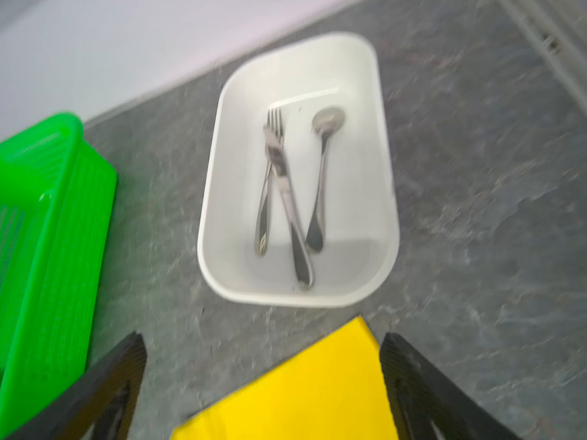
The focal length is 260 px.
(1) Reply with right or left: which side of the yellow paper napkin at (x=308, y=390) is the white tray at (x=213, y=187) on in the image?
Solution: left
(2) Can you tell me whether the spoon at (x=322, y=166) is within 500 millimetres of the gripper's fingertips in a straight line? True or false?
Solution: True
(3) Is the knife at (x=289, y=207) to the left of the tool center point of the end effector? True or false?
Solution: False
